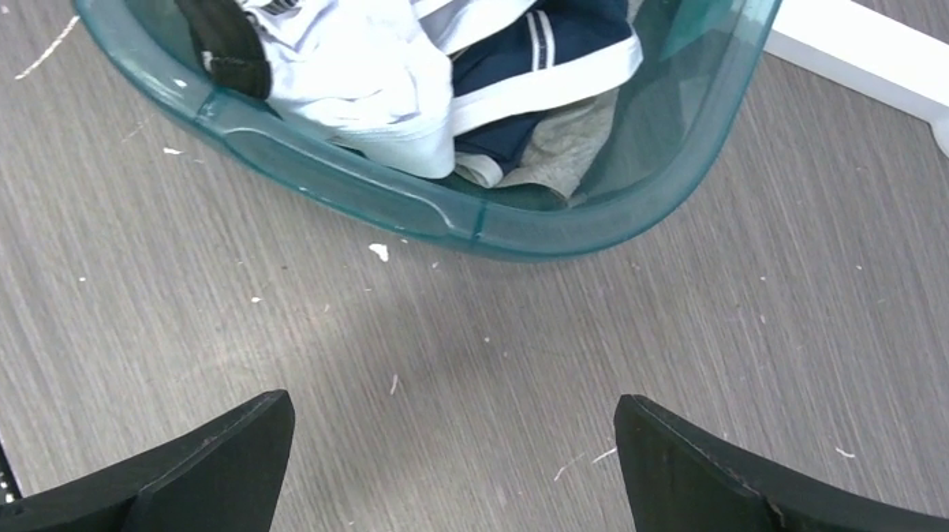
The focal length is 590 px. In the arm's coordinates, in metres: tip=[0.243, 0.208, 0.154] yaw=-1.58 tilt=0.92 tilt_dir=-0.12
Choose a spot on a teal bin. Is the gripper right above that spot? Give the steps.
Teal bin: pixel (514, 224)
Going straight down, the gripper lands at: (409, 381)
Offset right in the image ≈ 0.031 m
Offset up in the image ≈ 0.059 m
Image right, in the arm's axes = (cos(yaw), sin(yaw)) = (cos(-1.58), sin(-1.58)) = (-0.009, -1.000)
Image up, in the arm's axes = (-sin(yaw), cos(yaw)) = (1.000, -0.009)
Move = offset right * image right + offset up * image up = 0.031 * (-0.009, -1.000) + 0.059 * (1.000, -0.009) = (0.059, -0.032) m
New position = tip + move = (0.243, 0.208) + (0.059, -0.032) = (0.302, 0.176) m
Length of the move = sqrt(0.059^2 + (-0.032)^2) = 0.067 m
Lined up (within 0.02 m)? 0.067 >= 0.02, so no
